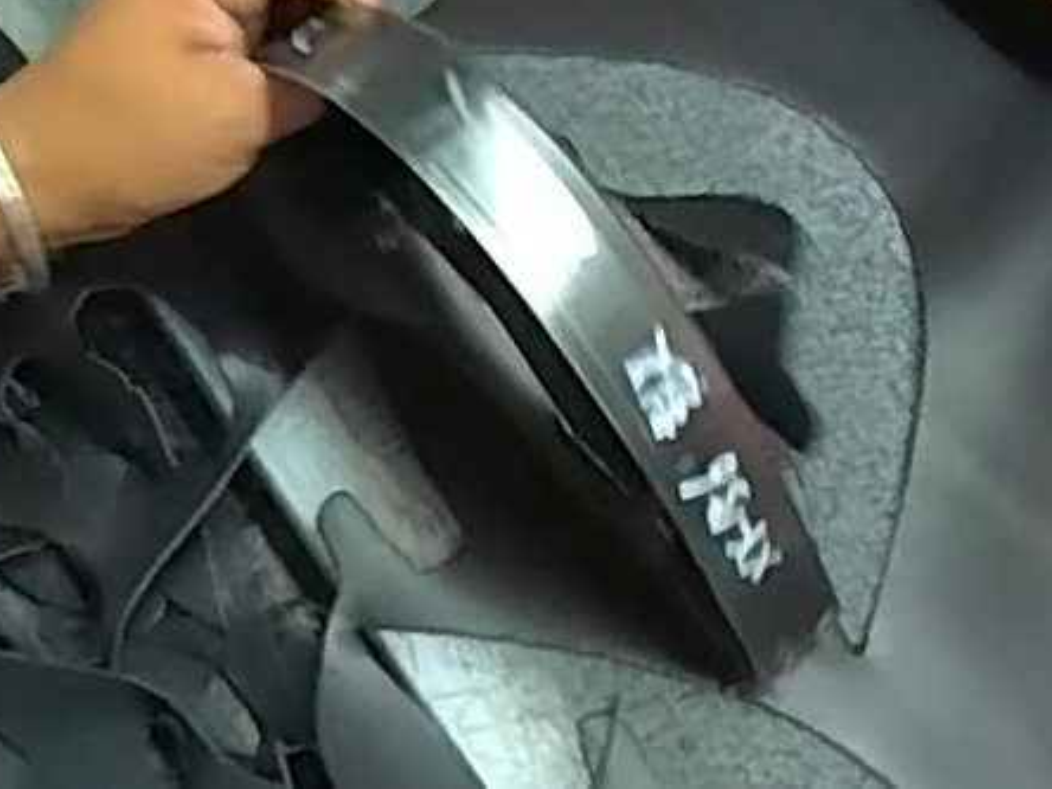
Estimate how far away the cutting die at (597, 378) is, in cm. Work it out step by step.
Edges: (330, 9), (817, 629)
Real size ≈ 21.1 cm
Apparent size = √((817 - 330)² + (629 - 9)²) = 788 px
Focal length ≈ 1470 px
Depth = focal length · real size / apparent size = 1470 · 21.1 / 788 = 39.4 cm
